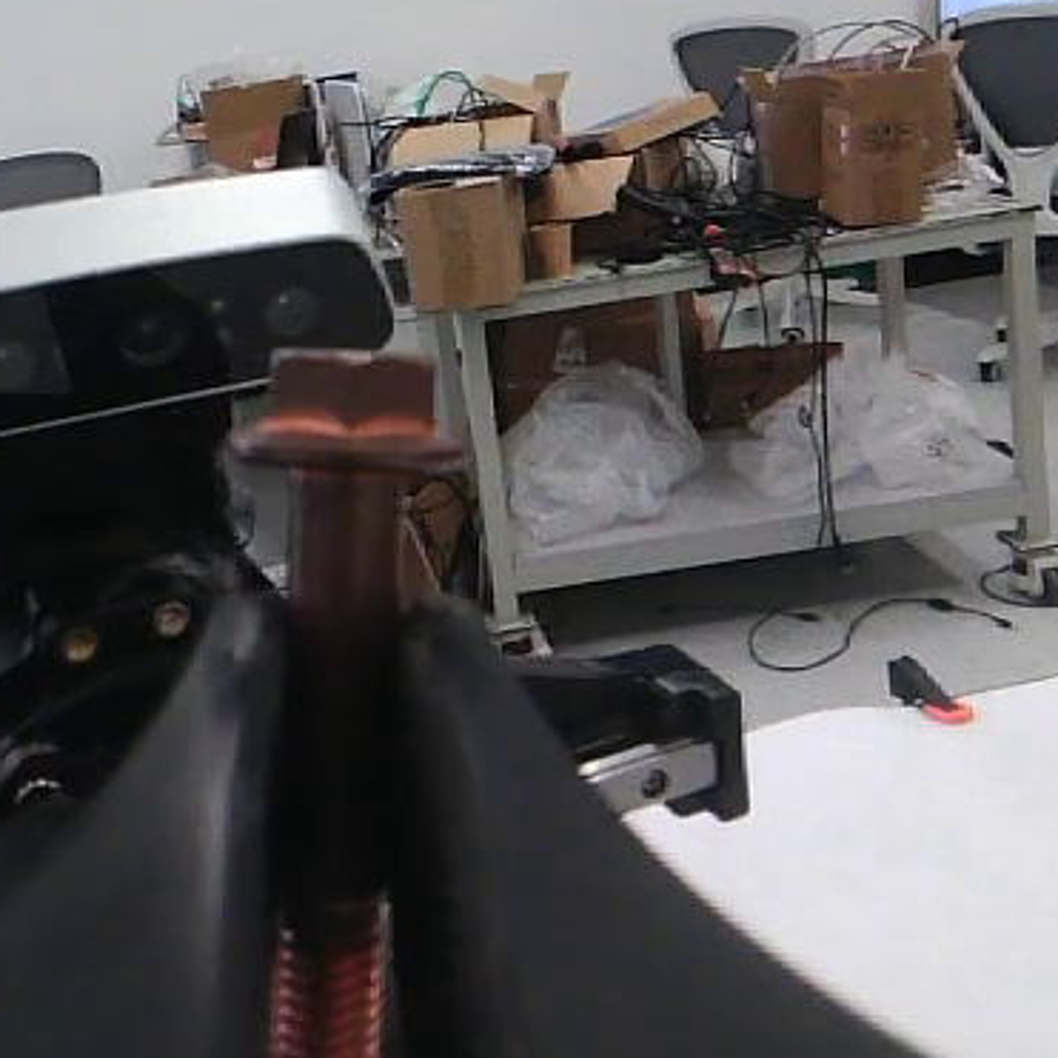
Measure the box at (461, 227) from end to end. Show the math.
True size ≈ 19.8 cm
Opposite edges: (457, 184), (469, 306)
Apparent size = √((469 − 457)² + (306 − 184)²) = 123 px
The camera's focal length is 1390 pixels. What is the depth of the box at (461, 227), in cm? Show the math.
Depth = focal length × true size ÷ apparent size = 1390 × 19.8 ÷ 123 = 223.8 cm
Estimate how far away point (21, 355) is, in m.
0.171
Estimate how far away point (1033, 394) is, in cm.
245.1
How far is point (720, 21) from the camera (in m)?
3.611
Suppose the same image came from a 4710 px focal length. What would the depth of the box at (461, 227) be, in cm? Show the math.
Depth = focal length × true size ÷ apparent size = 4710 × 19.8 ÷ 123 = 758.2 cm
